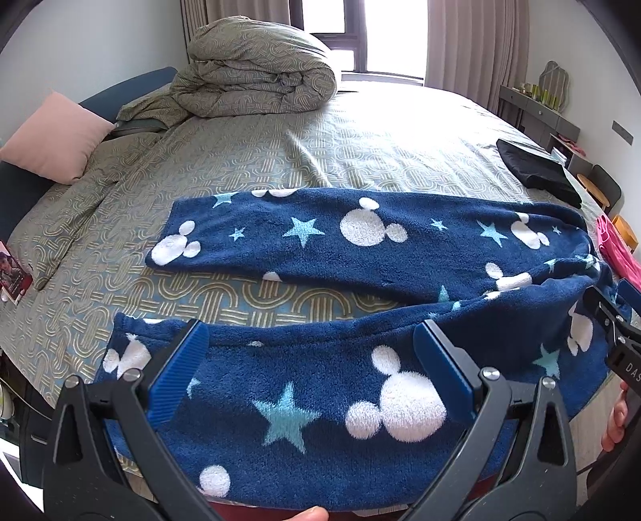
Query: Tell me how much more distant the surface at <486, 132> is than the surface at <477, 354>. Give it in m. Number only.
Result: 0.458
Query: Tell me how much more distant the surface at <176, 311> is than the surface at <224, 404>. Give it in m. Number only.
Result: 0.090
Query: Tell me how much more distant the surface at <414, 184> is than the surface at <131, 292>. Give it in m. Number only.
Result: 0.136
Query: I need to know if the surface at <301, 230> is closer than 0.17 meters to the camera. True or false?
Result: false
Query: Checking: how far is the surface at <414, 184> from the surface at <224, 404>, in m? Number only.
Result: 0.438
